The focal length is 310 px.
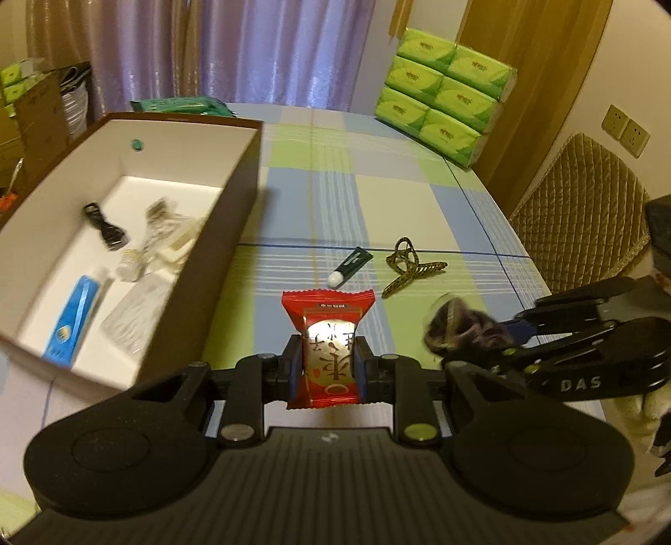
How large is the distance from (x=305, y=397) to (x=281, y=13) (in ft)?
5.075

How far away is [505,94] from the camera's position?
0.517 metres

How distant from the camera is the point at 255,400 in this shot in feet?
0.241

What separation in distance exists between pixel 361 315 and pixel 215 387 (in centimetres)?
8.6

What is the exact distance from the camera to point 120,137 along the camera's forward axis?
36.5 centimetres

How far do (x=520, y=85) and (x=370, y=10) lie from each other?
88.0 cm

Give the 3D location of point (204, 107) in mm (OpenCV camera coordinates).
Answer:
(-252, -319, 535)

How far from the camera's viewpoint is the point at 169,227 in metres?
0.326

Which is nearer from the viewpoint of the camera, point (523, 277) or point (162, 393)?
point (162, 393)

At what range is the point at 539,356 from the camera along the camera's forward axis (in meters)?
0.130

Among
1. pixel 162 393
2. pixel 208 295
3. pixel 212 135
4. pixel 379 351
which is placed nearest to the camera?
pixel 162 393

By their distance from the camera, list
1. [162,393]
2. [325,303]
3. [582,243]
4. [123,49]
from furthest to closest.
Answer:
[123,49]
[582,243]
[325,303]
[162,393]

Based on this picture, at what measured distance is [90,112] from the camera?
1138 mm

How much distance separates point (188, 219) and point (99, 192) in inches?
7.46

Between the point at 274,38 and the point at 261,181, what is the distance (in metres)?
1.185

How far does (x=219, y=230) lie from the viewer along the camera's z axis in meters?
0.269

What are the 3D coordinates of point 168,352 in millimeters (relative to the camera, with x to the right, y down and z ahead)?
(-108, 58, 184)

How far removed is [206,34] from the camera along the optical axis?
1.054 m

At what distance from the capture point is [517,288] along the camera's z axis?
42.1cm

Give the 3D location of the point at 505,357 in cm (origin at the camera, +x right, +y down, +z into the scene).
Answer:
(9.8, 5.1, 14.9)

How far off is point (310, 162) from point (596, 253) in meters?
0.796

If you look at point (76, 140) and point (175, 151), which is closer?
point (76, 140)
